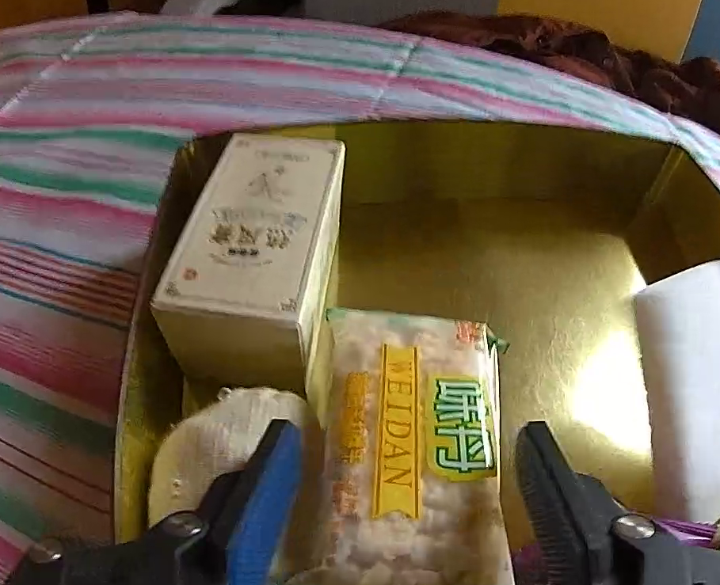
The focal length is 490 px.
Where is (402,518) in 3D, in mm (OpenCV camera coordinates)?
(9, 54, 107)

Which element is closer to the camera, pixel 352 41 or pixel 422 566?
pixel 422 566

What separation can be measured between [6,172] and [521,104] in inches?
15.20

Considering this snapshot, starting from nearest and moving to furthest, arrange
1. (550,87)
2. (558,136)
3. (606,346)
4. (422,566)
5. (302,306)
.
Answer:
1. (422,566)
2. (302,306)
3. (606,346)
4. (558,136)
5. (550,87)

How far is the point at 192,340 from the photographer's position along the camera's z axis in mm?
159

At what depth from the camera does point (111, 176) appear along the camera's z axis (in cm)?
26.8

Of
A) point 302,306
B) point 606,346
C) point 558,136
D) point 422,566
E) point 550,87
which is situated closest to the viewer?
point 422,566

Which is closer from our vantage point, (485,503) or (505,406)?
(485,503)

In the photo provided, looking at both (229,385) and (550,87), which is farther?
(550,87)

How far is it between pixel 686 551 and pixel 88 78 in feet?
1.556

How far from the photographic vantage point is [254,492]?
8.7 centimetres

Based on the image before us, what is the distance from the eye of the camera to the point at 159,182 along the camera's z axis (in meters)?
0.266

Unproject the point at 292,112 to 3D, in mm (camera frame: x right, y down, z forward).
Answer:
(-47, -121, 313)

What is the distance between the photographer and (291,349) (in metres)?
0.157

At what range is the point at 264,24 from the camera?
16.14 inches

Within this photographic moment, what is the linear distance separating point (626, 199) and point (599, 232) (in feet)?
0.115

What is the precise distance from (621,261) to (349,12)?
2.723ft

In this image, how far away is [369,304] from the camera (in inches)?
8.59

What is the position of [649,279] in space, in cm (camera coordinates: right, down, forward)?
(16.1, -0.8, 23.8)

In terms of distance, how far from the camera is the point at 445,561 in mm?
101

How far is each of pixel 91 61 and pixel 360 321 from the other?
40.3 cm

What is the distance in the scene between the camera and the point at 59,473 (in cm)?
16.1

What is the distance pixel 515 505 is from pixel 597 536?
4.09 inches
